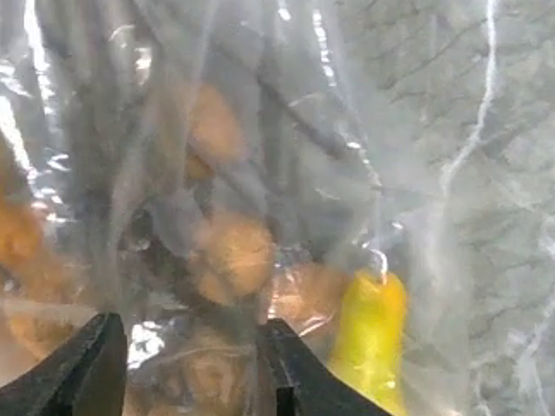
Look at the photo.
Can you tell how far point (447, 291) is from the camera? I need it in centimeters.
18.4
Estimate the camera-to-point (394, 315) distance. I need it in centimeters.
18.5
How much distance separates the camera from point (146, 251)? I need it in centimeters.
17.2
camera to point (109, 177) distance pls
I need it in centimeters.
17.4
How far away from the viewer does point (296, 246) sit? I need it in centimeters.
17.4
